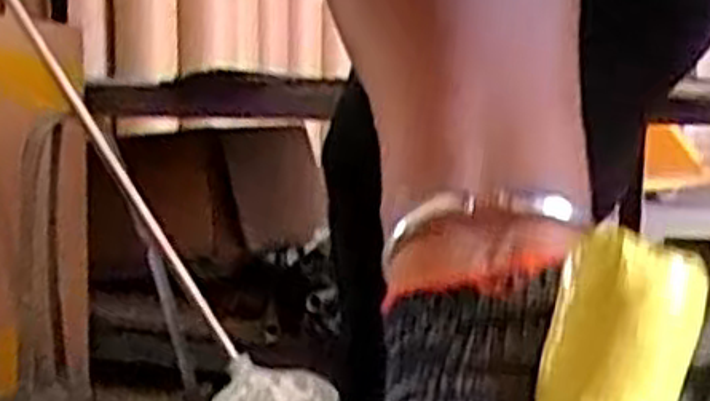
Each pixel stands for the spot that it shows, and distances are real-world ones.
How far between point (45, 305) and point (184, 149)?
1.322ft

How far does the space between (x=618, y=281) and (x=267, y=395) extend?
110.0 cm

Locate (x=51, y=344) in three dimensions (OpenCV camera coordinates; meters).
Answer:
(-0.439, 0.208, 1.544)

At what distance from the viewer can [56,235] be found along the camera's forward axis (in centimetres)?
148.2

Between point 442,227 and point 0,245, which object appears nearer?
point 442,227

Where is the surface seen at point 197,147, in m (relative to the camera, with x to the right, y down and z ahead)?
(-0.262, -0.087, 1.775)

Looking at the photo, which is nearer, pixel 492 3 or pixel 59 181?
pixel 492 3

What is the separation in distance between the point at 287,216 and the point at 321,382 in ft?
1.822

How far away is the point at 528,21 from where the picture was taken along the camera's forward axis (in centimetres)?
34.8

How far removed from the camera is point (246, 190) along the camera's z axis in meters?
1.840

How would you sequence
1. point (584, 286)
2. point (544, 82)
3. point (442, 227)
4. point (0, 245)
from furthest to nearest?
point (0, 245), point (544, 82), point (442, 227), point (584, 286)

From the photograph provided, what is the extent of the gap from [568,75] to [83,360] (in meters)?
1.406

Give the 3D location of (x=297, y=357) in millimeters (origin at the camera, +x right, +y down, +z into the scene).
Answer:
(-86, 234, 1600)

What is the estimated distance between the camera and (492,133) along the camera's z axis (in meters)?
0.320

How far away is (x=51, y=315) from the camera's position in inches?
59.42

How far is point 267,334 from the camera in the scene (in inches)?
62.84

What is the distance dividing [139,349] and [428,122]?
1485 mm

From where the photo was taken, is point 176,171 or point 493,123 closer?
point 493,123

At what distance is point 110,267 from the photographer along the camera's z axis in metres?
1.725

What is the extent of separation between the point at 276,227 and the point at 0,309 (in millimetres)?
559

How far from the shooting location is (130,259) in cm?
177.3

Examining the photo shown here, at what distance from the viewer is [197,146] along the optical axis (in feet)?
5.825

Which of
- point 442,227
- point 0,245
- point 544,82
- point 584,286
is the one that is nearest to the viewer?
point 584,286
